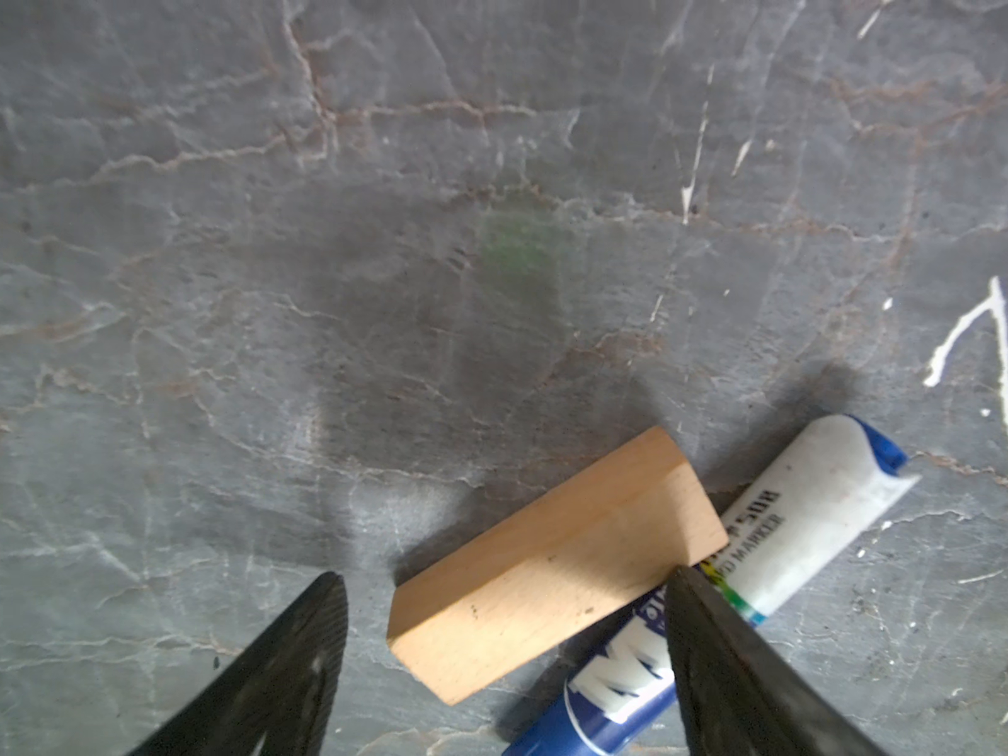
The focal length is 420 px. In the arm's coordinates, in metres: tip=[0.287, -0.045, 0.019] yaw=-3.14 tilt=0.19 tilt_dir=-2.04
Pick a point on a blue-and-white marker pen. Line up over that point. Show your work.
Blue-and-white marker pen: at (832, 484)
Going straight down, the gripper lands at: (502, 602)
Error right in the picture ~ 0.069 m
Error up in the picture ~ 0.027 m
Picture right, in the arm's axes = (cos(yaw), sin(yaw)) = (cos(-3.14), sin(-3.14)) = (-1.000, -0.002)
Picture up, in the arm's axes = (-sin(yaw), cos(yaw)) = (0.002, -1.000)
Move = error right * picture right + error up * picture up = 0.069 * (-1.000, -0.002) + 0.027 * (0.002, -1.000) = (-0.069, -0.027) m
Goal = tip + move = (0.287, -0.045) + (-0.069, -0.027) = (0.218, -0.072) m
Distance to move = sqrt((-0.069)**2 + (-0.027)**2) = 0.074 m
Lined up before moving (within 0.02 m)? 0.074 >= 0.02, so no
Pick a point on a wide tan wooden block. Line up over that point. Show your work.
Wide tan wooden block: at (597, 542)
Going straight down, the gripper lands at: (502, 602)
Error right in the picture ~ 0.020 m
Error up in the picture ~ 0.015 m
Picture right, in the arm's axes = (cos(yaw), sin(yaw)) = (cos(-3.14), sin(-3.14)) = (-1.000, -0.002)
Picture up, in the arm's axes = (-sin(yaw), cos(yaw)) = (0.002, -1.000)
Move = error right * picture right + error up * picture up = 0.020 * (-1.000, -0.002) + 0.015 * (0.002, -1.000) = (-0.020, -0.015) m
Goal = tip + move = (0.287, -0.045) + (-0.020, -0.015) = (0.267, -0.060) m
Distance to move = sqrt((-0.020)**2 + (-0.015)**2) = 0.025 m
Lined up before moving (within 0.02 m)? 0.025 >= 0.02, so no
